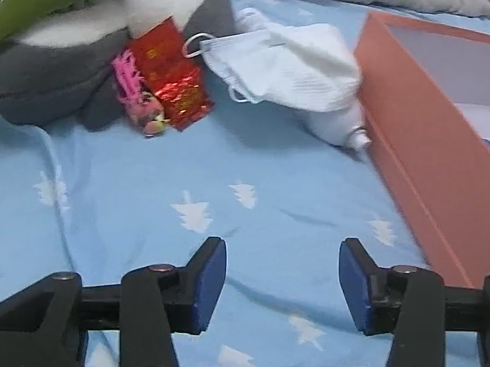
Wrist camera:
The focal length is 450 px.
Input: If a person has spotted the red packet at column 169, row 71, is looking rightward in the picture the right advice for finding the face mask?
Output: yes
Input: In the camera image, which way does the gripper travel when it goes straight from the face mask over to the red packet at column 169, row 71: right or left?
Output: left
